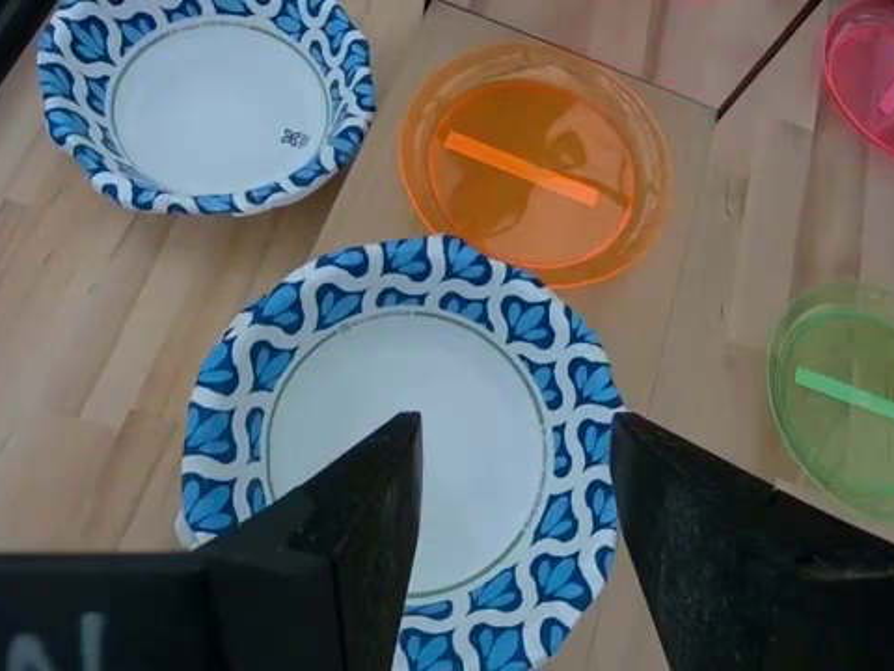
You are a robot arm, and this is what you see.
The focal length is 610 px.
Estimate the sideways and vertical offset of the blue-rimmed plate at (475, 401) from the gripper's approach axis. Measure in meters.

left 0.009 m, down 0.069 m

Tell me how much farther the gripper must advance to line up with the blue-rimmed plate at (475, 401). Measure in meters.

roughly 0.162 m

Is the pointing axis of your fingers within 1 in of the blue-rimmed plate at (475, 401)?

no

